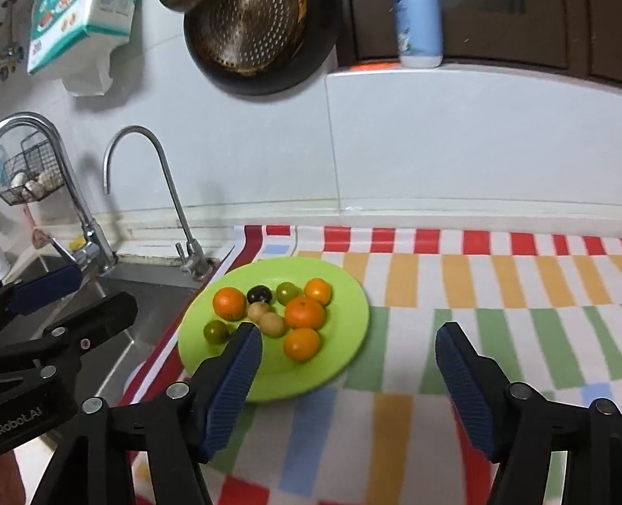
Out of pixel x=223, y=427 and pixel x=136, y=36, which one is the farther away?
pixel x=136, y=36
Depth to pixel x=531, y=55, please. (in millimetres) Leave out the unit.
318
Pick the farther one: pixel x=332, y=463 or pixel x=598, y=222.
pixel x=598, y=222
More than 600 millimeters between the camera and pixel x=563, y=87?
no
